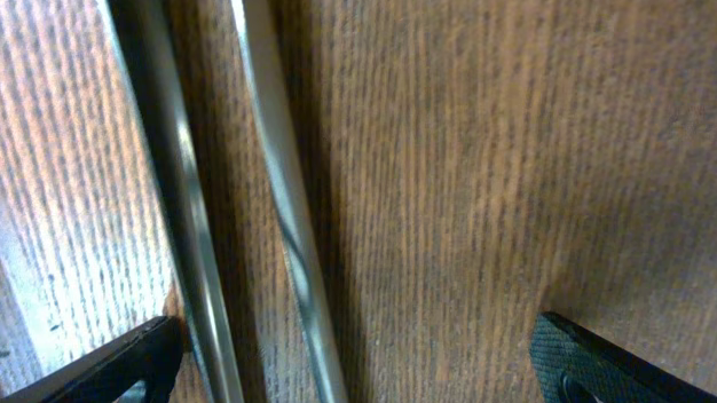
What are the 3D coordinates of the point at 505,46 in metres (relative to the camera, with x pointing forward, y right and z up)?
(0.075, 0.030, 0.031)

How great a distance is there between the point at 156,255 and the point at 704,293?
139mm

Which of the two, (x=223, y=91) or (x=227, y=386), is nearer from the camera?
(x=223, y=91)

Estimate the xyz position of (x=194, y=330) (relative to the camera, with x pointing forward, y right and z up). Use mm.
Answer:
(92, -41, -32)

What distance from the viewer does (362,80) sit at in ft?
0.25

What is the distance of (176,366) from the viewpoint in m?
0.09

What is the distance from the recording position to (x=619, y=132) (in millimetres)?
81

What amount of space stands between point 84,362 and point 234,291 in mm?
32

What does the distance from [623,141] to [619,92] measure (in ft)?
0.04

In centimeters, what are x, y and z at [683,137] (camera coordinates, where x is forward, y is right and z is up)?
(8.1, 7.2, 1.4)

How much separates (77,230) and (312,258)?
2.21 inches

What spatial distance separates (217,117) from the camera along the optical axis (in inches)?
3.09

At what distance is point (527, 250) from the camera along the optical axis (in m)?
0.09

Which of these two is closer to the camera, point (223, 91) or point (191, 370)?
point (223, 91)

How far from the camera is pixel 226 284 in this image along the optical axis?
92 mm

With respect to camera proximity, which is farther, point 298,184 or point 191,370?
point 191,370

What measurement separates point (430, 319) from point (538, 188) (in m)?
0.04

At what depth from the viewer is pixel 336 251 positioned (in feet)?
0.29

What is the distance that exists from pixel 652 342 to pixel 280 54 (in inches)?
4.73

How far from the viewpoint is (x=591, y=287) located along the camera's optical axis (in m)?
0.09

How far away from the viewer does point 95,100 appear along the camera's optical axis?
0.253ft
